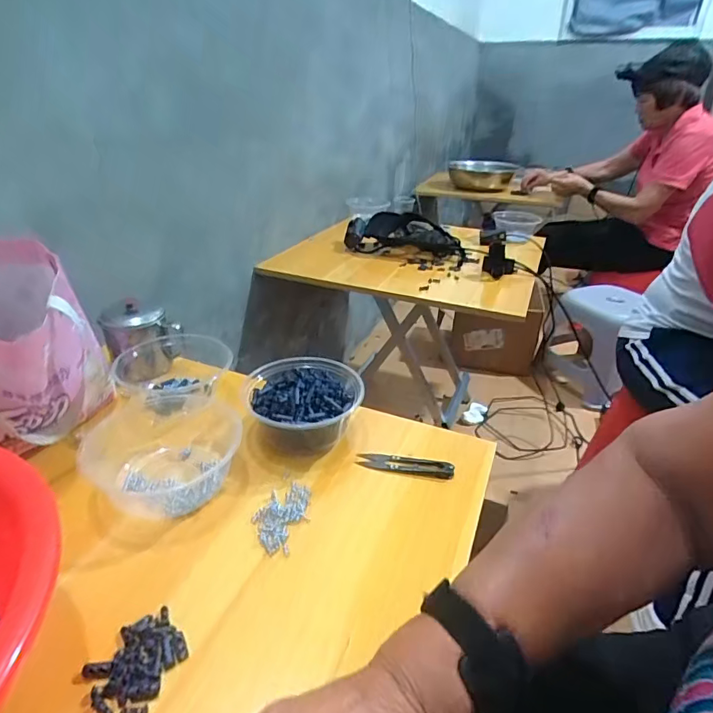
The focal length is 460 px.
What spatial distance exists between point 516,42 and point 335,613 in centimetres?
143.5

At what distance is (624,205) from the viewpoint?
52.36 inches

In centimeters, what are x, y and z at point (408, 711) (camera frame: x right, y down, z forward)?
(2.6, 17.9, 23.3)

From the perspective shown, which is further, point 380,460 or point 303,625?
point 380,460

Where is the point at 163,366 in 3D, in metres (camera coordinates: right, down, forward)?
(-0.266, 0.014, 0.637)

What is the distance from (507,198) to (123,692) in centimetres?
165.4

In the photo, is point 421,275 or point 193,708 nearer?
point 193,708

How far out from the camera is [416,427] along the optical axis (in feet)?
1.788

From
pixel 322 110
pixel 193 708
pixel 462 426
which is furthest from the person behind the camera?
pixel 462 426

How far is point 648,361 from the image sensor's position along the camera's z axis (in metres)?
0.818

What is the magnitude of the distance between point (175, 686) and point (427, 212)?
2008 mm

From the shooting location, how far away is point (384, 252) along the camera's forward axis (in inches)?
42.47

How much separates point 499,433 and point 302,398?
92.6cm

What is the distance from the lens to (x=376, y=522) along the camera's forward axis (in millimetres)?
433

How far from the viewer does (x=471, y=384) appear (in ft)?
4.668

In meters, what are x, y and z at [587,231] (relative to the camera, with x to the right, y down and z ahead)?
(0.720, -0.390, 1.440)

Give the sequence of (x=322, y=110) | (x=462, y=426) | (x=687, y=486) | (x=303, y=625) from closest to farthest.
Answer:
1. (x=687, y=486)
2. (x=303, y=625)
3. (x=322, y=110)
4. (x=462, y=426)

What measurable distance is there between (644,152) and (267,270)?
1.248 metres

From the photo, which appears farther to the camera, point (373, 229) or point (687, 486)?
point (373, 229)

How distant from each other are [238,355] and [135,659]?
745 millimetres

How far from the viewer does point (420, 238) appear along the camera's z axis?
1139mm

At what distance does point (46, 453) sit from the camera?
0.464 metres

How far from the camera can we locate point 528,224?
1142mm
